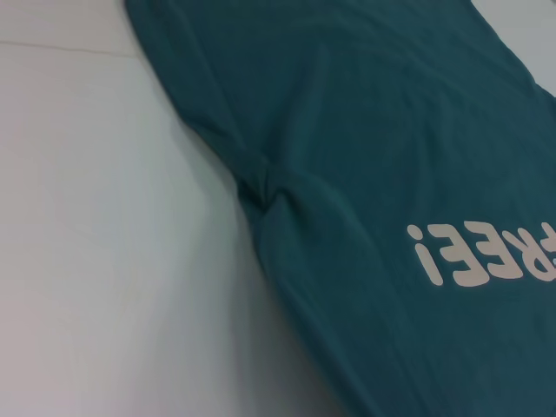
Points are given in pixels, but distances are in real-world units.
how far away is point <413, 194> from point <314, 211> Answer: 111 millimeters
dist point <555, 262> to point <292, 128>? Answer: 238 millimeters
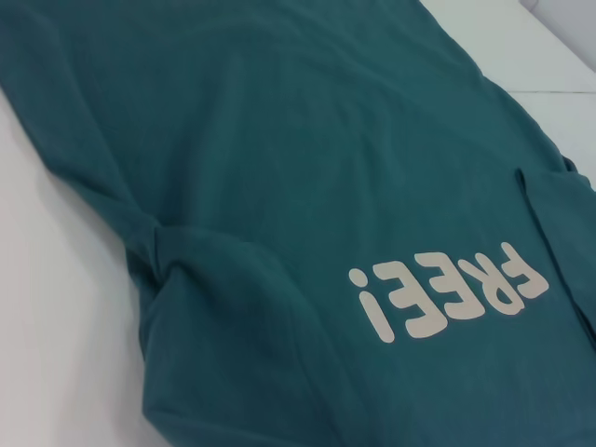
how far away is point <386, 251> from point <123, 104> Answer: 195 millimeters
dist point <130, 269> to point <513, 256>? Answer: 284 millimeters
